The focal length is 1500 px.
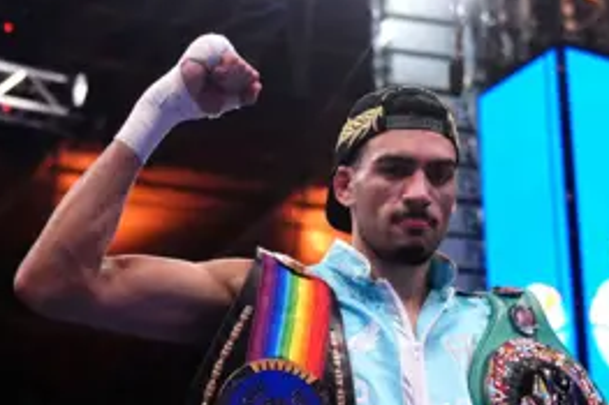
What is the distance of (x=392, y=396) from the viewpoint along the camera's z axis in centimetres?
217

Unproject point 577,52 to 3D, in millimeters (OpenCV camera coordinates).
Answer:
(1241, -685, 6807)

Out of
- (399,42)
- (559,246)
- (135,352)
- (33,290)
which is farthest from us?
(135,352)

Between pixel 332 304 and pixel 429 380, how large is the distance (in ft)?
0.61

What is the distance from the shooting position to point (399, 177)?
2318mm

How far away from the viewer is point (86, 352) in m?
14.3

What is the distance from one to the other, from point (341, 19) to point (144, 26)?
4.85ft

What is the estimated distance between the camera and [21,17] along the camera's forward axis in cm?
897

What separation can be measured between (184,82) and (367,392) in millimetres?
534

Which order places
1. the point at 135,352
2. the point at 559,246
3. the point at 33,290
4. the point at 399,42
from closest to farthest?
1. the point at 33,290
2. the point at 559,246
3. the point at 399,42
4. the point at 135,352

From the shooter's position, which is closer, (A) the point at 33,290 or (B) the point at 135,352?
(A) the point at 33,290

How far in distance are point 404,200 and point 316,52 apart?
30.5ft

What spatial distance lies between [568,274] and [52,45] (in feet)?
17.4

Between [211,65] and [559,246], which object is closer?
[211,65]

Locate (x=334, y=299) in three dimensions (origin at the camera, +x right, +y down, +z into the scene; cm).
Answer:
(5, 15, 226)

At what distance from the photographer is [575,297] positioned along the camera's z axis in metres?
6.26

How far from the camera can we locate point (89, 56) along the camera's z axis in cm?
1111

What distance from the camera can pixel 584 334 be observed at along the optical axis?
618 centimetres

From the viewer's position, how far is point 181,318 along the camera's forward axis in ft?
7.29

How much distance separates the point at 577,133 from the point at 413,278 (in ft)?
14.5

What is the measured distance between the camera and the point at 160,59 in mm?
10775

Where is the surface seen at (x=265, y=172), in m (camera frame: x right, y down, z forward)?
(-0.30, -0.23, 11.70)
